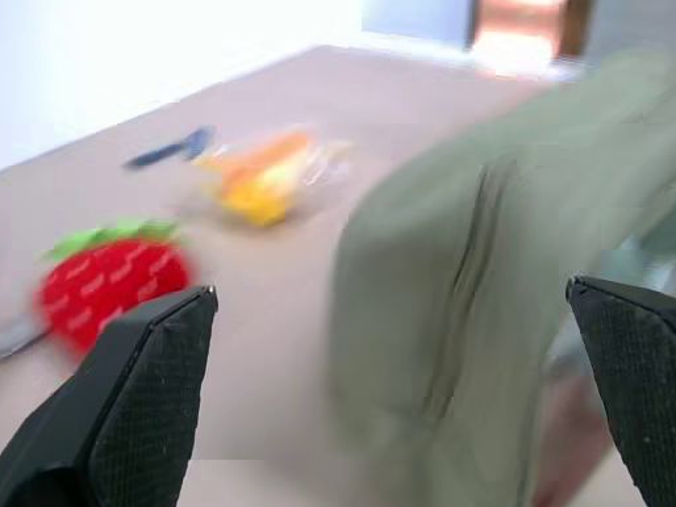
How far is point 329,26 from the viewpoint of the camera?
0.873 m

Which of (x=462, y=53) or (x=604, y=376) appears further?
(x=462, y=53)

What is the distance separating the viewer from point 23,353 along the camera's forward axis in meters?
0.322

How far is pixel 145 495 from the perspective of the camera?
68 mm

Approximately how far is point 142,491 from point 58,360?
0.287 meters

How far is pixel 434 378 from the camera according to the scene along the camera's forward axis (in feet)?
0.573

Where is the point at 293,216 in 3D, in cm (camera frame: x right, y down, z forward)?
(-3.6, -3.1, 43.2)

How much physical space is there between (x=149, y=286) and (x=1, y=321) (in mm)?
127

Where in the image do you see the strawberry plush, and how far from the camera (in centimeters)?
(112, 288), 29.4 centimeters

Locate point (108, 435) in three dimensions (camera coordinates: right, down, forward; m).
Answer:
(-0.027, 0.022, 0.061)

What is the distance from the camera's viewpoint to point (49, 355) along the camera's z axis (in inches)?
12.57

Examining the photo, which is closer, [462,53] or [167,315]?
[167,315]

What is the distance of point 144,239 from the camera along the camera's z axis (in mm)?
332

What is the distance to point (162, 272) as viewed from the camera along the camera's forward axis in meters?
0.311

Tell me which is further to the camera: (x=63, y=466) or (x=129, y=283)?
(x=129, y=283)

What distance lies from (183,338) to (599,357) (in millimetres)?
74

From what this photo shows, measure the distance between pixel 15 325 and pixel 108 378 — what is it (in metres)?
0.330

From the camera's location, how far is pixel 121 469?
2.49 inches
